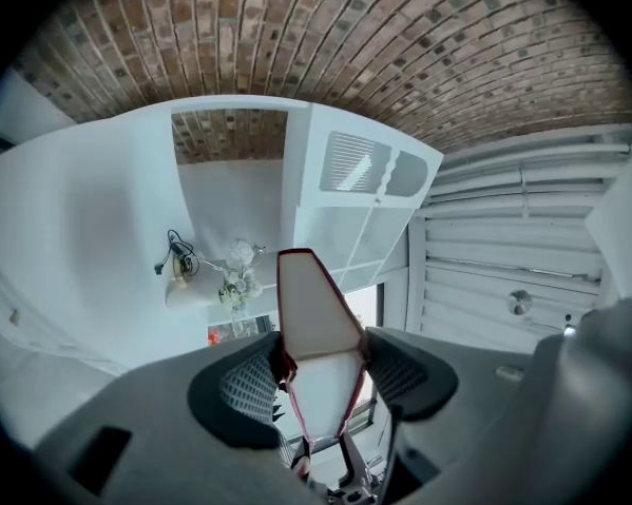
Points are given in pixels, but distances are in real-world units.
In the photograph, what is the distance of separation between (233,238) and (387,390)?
115.9cm

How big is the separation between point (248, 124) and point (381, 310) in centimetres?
243.4

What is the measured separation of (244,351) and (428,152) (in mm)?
827

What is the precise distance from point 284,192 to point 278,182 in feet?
1.758

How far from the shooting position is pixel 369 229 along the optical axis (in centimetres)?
108.0

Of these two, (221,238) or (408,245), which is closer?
(221,238)

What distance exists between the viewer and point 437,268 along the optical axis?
1629mm

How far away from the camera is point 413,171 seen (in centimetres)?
56.7

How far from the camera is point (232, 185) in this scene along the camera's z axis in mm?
998

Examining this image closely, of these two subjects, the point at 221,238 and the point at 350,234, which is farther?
the point at 221,238

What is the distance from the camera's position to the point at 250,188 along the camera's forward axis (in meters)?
1.048

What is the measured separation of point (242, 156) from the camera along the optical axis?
95.4 centimetres

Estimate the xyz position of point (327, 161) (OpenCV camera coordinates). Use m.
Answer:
(0.034, -0.272, 0.438)

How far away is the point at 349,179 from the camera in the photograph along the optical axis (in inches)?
20.00

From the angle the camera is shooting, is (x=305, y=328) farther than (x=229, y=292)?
No

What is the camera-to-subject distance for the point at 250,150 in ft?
2.938

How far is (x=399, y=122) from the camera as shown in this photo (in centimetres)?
67.9

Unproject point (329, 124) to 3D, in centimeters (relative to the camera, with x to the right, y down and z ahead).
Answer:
(3.6, -34.4, 36.1)

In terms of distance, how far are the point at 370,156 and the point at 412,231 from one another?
1.483 metres

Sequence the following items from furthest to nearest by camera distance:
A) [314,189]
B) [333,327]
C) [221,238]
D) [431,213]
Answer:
[431,213]
[221,238]
[314,189]
[333,327]

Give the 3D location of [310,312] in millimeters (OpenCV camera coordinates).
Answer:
(-3, 38, 98)

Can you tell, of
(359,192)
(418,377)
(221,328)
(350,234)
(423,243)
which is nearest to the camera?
(418,377)

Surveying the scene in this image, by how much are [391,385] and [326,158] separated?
505 mm
